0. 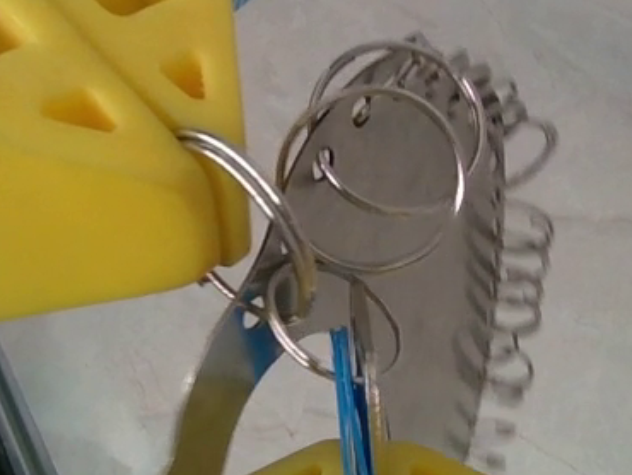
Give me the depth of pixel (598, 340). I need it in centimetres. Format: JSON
{"value_cm": 39.9}

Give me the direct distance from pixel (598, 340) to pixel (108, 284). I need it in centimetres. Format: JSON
{"value_cm": 38.6}

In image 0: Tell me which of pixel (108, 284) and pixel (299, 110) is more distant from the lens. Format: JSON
{"value": "pixel (299, 110)"}

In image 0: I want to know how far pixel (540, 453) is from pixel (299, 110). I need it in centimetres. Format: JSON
{"value_cm": 36.4}

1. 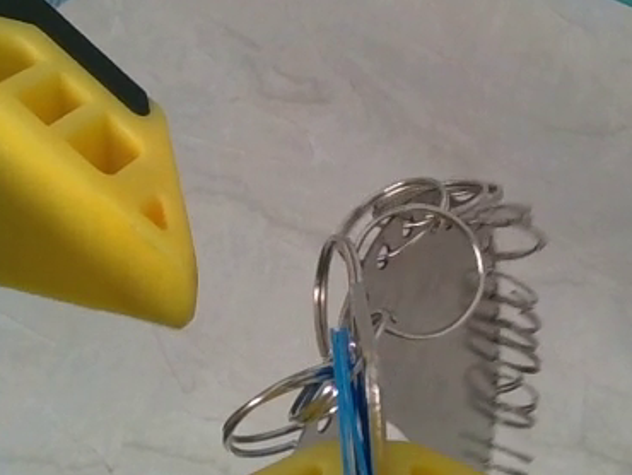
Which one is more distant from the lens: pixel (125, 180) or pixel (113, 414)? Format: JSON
{"value": "pixel (113, 414)"}

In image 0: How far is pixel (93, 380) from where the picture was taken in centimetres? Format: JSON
{"value_cm": 53.3}

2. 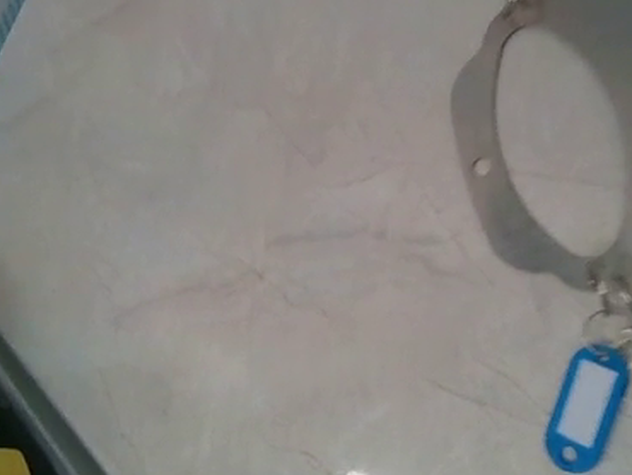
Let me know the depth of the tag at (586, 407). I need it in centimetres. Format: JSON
{"value_cm": 24.7}

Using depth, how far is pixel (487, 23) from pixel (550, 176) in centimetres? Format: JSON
{"value_cm": 8.8}

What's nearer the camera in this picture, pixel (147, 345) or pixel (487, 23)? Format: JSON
{"value": "pixel (487, 23)"}

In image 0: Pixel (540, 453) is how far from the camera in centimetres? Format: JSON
{"value_cm": 37.9}

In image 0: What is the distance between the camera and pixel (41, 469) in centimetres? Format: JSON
{"value_cm": 50.7}

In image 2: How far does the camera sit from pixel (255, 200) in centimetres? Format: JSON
{"value_cm": 38.4}

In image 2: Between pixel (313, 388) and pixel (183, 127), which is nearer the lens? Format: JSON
{"value": "pixel (313, 388)"}

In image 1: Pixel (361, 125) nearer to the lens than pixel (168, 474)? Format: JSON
{"value": false}

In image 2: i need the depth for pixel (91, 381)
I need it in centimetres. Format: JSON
{"value_cm": 43.2}

